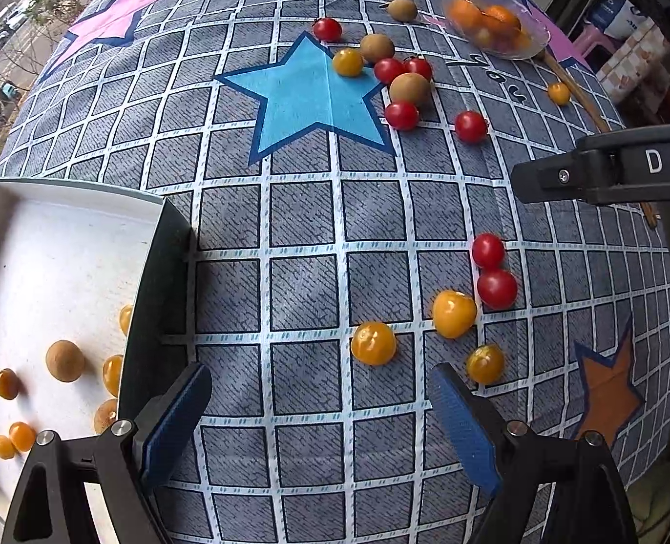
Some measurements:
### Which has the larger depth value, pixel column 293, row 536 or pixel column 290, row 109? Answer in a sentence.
As for pixel column 293, row 536 and pixel column 290, row 109, the farther away is pixel column 290, row 109.

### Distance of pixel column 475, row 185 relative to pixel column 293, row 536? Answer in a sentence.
The real-world distance between pixel column 293, row 536 and pixel column 475, row 185 is approximately 9 inches.

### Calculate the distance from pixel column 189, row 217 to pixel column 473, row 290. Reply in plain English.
Straight-line distance, pixel column 189, row 217 to pixel column 473, row 290: 7 inches.

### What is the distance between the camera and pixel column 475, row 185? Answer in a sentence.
The camera is separated from pixel column 475, row 185 by 7 inches.

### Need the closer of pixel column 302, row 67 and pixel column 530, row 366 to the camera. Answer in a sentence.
Checking pixel column 302, row 67 against pixel column 530, row 366, the one with less depth is pixel column 530, row 366.

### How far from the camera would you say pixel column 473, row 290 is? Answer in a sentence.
In camera coordinates, pixel column 473, row 290 has a depth of 6 inches.

